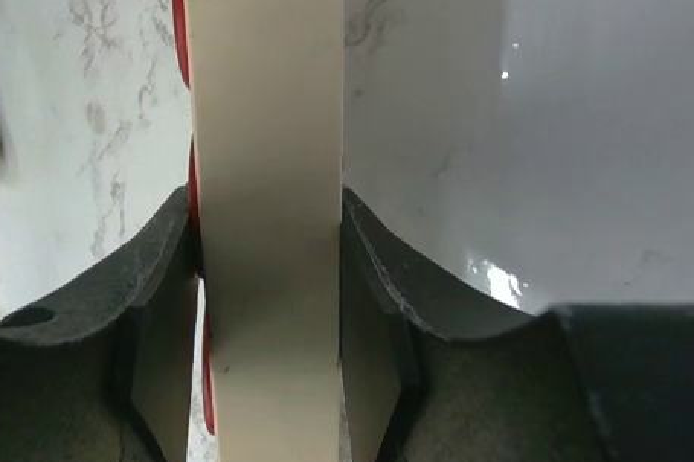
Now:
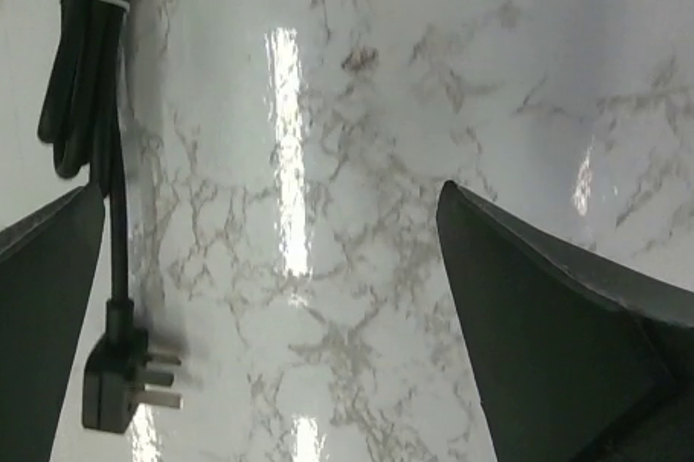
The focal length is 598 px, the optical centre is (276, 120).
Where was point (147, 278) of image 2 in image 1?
hidden
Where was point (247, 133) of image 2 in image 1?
hidden
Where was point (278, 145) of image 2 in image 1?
hidden
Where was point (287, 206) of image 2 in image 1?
hidden
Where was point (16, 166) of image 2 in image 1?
hidden
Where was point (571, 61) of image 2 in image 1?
hidden
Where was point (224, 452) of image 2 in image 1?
out of view
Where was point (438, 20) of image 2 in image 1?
hidden
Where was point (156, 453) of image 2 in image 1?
out of view
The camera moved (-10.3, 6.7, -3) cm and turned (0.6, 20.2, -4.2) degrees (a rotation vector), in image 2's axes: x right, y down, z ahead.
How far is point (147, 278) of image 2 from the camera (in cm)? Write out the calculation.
In image 1: hidden, so can't triangulate
Depth ≈ 26.1 cm
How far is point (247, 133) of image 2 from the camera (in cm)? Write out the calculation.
In image 1: hidden, so can't triangulate
Depth ≈ 23.0 cm
